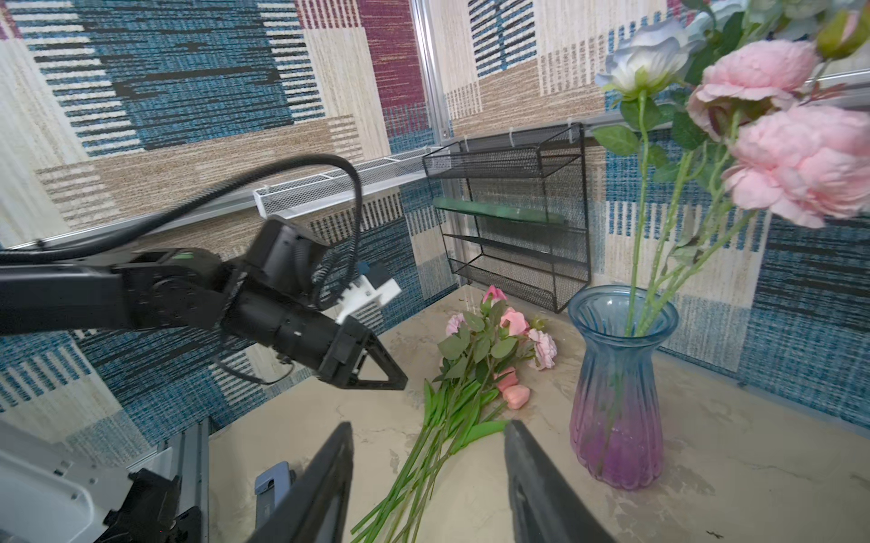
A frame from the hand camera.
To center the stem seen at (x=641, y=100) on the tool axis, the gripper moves 24 cm right and 9 cm up.
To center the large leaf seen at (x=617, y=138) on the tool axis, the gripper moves 21 cm right and 6 cm up.
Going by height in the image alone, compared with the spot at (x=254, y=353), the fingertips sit lower.
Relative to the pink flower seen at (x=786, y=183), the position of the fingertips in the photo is lower.
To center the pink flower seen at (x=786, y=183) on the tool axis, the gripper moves 24 cm right and 4 cm up.
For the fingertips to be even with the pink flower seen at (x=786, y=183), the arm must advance 15 cm.
